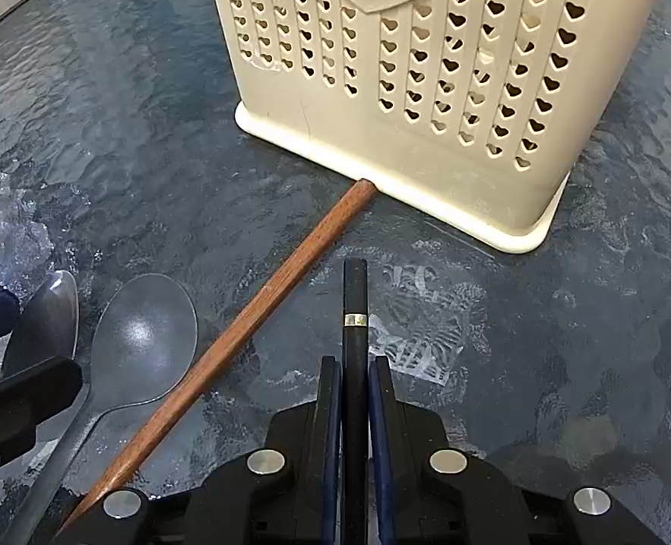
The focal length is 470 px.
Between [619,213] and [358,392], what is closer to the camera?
[358,392]

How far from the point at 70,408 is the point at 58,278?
2.02 inches

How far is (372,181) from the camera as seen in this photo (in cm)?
16.4

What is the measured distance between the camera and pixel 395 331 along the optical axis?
141 millimetres

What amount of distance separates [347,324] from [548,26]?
95 mm

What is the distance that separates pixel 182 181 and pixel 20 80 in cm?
17.2

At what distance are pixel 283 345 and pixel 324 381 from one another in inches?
1.33

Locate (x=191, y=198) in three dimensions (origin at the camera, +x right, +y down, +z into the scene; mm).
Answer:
(-55, -28, 171)

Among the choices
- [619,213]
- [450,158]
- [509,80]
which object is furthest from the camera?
[619,213]

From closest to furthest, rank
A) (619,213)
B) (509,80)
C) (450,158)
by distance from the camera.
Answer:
(509,80) → (450,158) → (619,213)

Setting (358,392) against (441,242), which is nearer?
(358,392)

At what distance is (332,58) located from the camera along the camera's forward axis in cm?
13.3

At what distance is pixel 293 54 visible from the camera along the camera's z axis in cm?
14.2

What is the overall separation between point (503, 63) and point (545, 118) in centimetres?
1.8

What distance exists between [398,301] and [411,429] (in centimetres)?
5.8

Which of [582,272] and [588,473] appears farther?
[582,272]

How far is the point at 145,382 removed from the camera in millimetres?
133

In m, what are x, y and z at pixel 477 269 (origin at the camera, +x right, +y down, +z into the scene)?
(0.047, -0.001, 0.151)

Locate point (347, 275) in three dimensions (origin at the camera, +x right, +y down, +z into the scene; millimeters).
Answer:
(4, 1, 145)

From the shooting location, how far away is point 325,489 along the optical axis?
0.077 m

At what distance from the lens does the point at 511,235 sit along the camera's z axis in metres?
0.150

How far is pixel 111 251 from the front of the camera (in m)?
0.159

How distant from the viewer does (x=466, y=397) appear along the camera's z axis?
13.0cm
